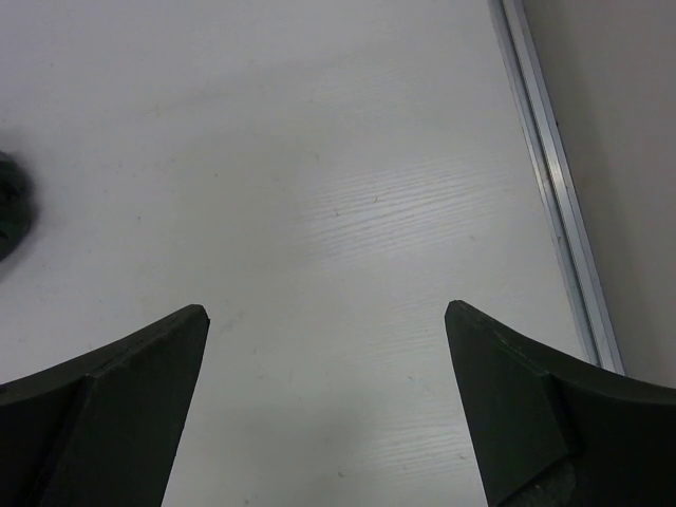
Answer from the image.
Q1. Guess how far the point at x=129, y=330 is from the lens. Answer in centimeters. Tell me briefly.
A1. Roughly 39.7 cm.

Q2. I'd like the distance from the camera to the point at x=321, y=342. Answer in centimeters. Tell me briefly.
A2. Depth: 37.4 cm.

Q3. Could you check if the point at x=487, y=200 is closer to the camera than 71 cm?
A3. yes

